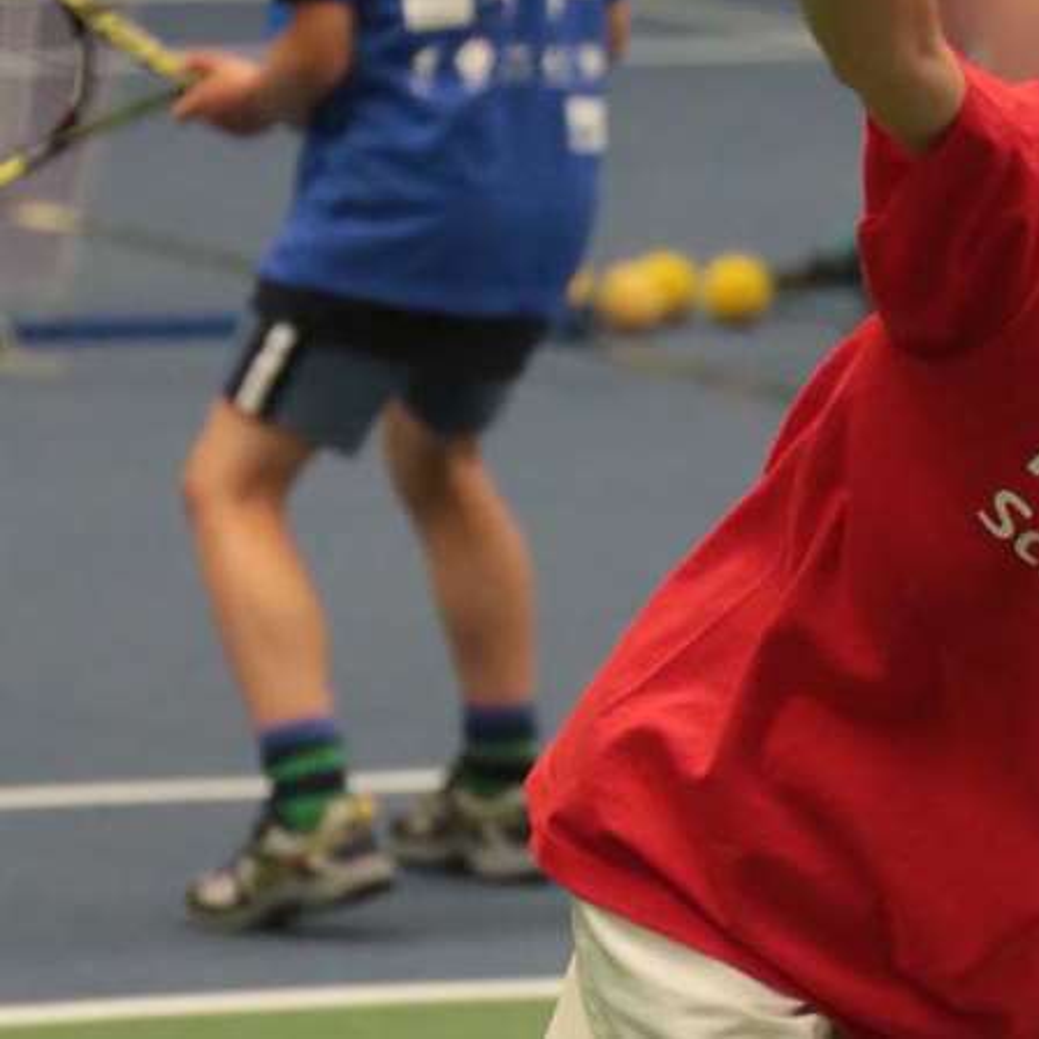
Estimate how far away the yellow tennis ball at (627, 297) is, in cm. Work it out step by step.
Edges: (592, 297), (670, 297)
Real size ≈ 11.9 cm
Size in the image = 670 - 592 = 78 px
Focal length ≈ 8980 px
Distance = focal length × real size / size in the image = 8980 × 11.9 / 78 = 1370.0 cm
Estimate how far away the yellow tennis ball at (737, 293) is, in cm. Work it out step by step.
Edges: (699, 289), (776, 289)
Real size ≈ 11.8 cm
Size in the image = 776 - 699 = 77 px
Distance = focal length × real size / size in the image = 8980 × 11.8 / 77 = 1376.2 cm
